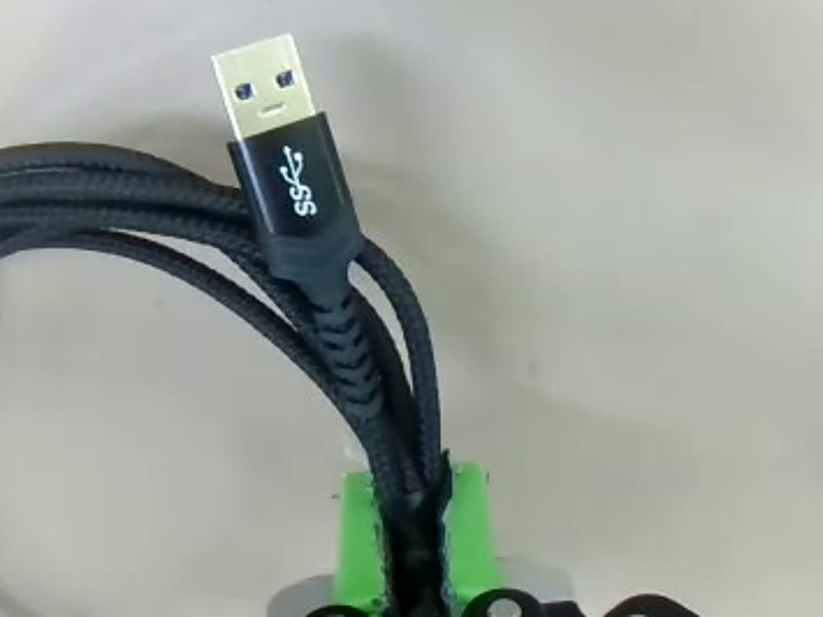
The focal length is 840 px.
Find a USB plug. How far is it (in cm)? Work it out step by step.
Pixel: (286, 161)
Edges: (250, 44), (329, 299)
Size in pixels = sqrt((329 - 250)**2 + (299 - 44)**2) = 267 px
Real size ~ 3.8 cm
Depth = focal length * real size / size in pixels = 840 * 3.8 / 267 = 12.0 cm
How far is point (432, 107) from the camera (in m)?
0.159
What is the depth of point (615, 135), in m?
0.162
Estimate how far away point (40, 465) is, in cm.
19.4
